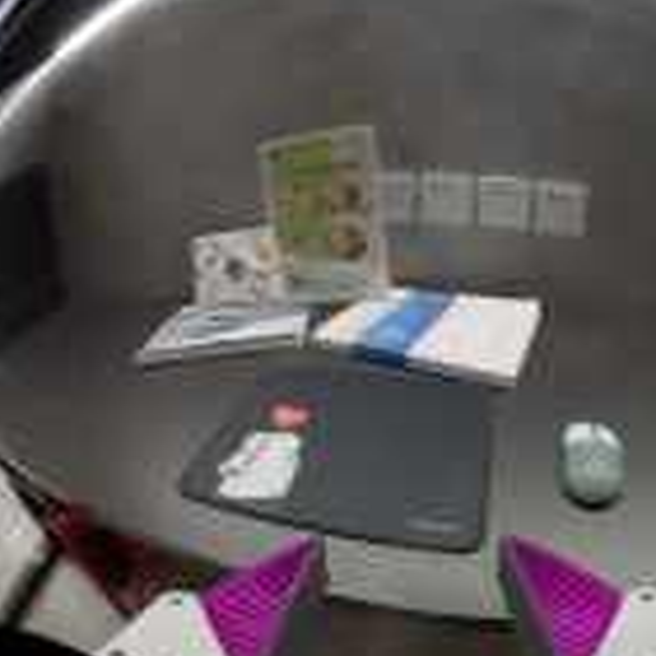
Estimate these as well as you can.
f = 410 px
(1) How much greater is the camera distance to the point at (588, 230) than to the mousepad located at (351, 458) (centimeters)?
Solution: approx. 21.6 centimeters
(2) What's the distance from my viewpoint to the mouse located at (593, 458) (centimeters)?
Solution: approx. 29.6 centimeters
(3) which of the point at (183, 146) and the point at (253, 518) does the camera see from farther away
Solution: the point at (183, 146)
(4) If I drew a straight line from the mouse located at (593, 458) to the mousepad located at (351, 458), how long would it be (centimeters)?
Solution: approx. 23.2 centimeters
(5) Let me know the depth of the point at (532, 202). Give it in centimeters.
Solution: approx. 61.9 centimeters
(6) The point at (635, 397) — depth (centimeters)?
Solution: approx. 40.6 centimeters
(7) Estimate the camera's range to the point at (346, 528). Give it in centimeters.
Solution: approx. 30.1 centimeters
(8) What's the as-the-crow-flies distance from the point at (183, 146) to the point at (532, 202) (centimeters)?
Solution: approx. 72.5 centimeters
